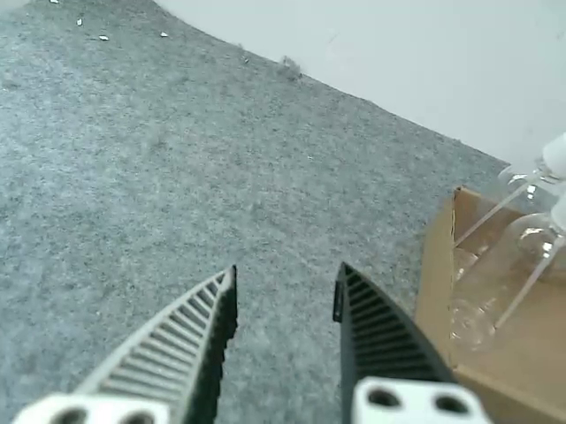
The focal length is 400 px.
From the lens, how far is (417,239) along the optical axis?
27.4cm

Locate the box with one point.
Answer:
[437,291]

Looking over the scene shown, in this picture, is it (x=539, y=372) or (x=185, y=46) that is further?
(x=185, y=46)

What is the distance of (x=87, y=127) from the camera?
11.16 inches

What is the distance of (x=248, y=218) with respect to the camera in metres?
0.259

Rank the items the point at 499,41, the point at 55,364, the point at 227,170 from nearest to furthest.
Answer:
the point at 55,364, the point at 227,170, the point at 499,41

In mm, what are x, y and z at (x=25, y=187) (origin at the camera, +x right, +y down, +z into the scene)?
(-157, -17, 244)

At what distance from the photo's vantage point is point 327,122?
33.6 cm

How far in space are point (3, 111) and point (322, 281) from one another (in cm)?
25.0

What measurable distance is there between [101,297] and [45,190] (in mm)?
85

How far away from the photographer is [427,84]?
1.410 ft

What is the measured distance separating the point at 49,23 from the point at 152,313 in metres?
0.297

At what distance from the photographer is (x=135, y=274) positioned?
0.727 ft

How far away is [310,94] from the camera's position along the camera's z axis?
1.168 ft

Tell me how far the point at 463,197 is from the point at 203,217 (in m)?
0.183

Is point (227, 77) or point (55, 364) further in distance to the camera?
point (227, 77)

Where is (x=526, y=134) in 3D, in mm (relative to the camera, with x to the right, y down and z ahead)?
(251, -83, 409)

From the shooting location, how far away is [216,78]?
0.344m
